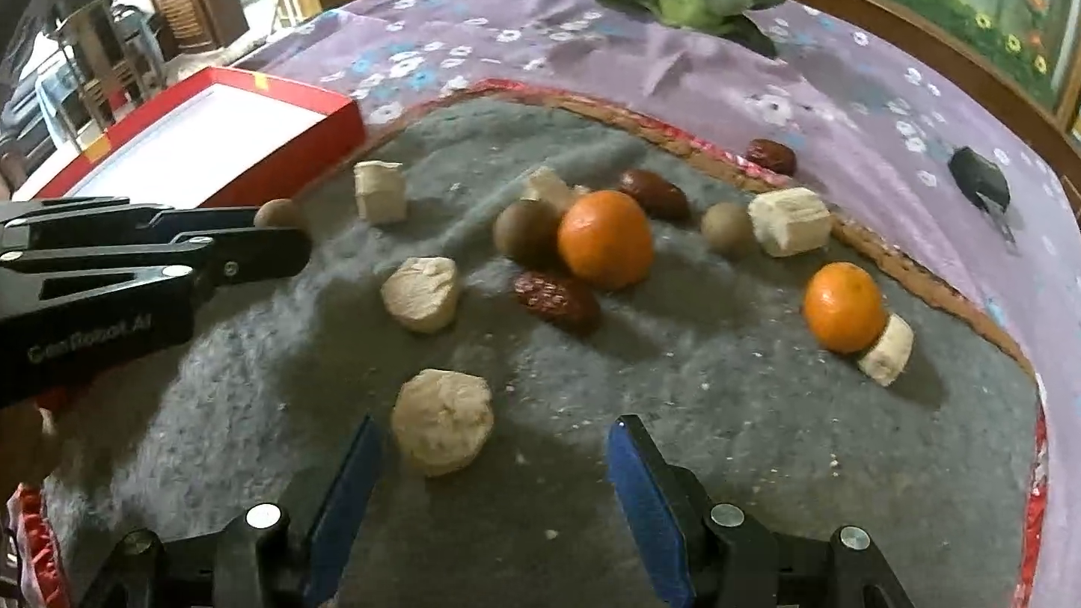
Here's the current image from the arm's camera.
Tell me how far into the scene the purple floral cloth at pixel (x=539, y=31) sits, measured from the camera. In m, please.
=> Roughly 0.33m
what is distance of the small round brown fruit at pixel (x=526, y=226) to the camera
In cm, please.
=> Roughly 16cm
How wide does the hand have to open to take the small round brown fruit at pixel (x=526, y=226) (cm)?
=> Roughly 2cm
